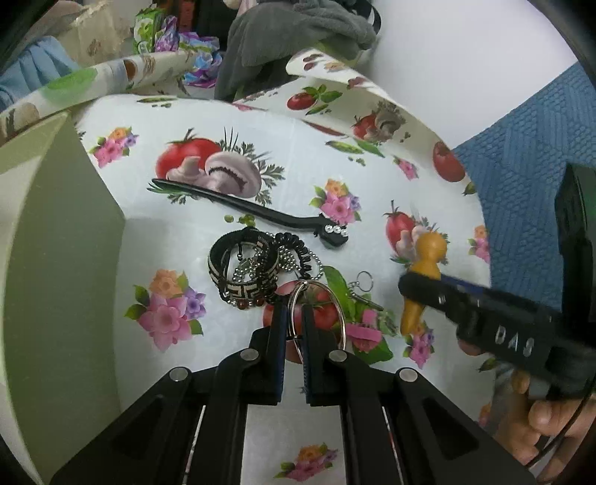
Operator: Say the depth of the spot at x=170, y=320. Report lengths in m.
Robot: Around 0.135 metres.
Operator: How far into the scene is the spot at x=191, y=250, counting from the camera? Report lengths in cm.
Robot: About 15.6 centimetres from the camera.
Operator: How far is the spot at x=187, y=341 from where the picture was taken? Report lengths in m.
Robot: 0.134 metres.
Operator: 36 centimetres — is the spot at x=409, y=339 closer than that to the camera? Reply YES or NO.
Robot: YES
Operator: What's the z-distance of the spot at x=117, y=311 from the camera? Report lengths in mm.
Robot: About 122 millimetres.
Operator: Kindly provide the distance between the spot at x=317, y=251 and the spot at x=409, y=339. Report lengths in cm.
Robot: They're about 13.3 centimetres apart.
